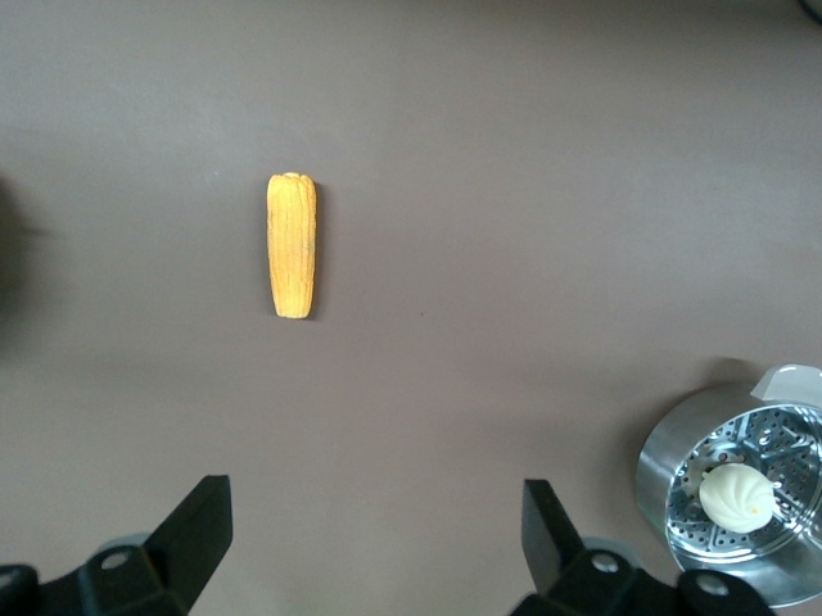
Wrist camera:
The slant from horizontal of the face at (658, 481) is 87 degrees.
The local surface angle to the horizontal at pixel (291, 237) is 6 degrees.
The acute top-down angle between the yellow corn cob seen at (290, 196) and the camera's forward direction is 2 degrees.
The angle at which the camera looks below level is 81 degrees.
